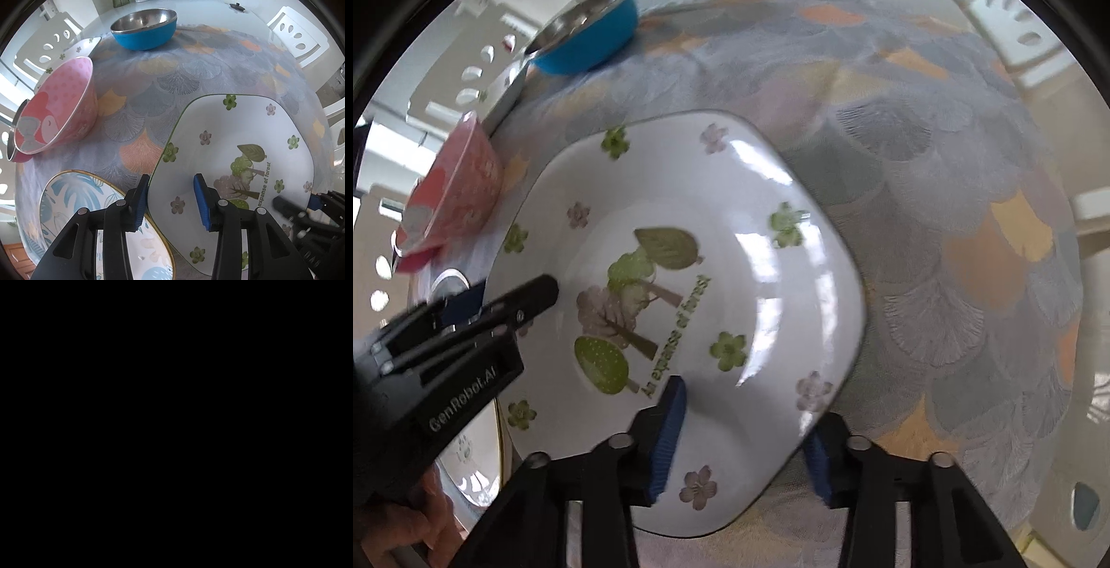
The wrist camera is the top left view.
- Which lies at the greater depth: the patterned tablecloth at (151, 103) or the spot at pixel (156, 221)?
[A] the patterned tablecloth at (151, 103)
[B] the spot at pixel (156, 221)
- [A]
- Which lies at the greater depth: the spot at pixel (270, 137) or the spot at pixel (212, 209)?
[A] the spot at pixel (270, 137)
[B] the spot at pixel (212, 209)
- [A]
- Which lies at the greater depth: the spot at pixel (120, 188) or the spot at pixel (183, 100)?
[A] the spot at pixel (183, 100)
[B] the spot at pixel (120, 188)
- [A]
